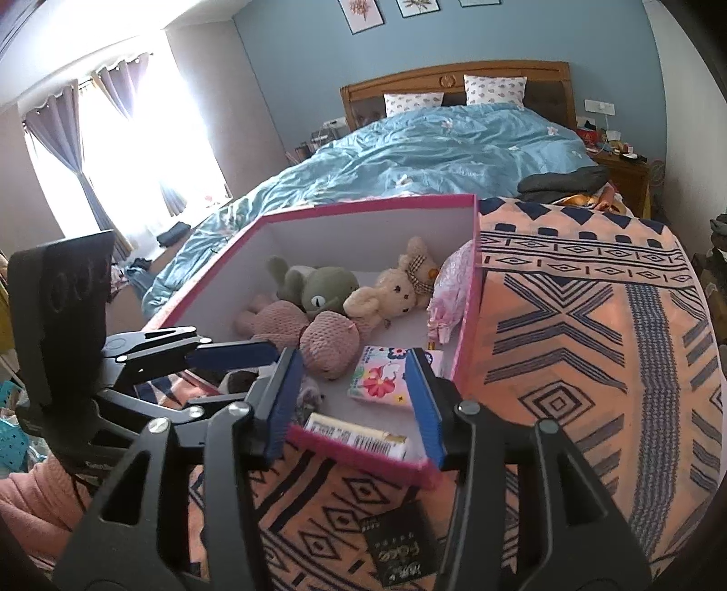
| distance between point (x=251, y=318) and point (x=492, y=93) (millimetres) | 1763 |
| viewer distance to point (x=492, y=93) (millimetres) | 1216 |
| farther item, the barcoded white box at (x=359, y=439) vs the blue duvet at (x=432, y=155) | blue duvet |
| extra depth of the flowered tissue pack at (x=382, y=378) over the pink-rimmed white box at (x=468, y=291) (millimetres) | 61 |
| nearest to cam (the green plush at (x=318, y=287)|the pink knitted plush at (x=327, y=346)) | pink knitted plush |
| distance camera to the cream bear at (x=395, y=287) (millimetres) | 270 |
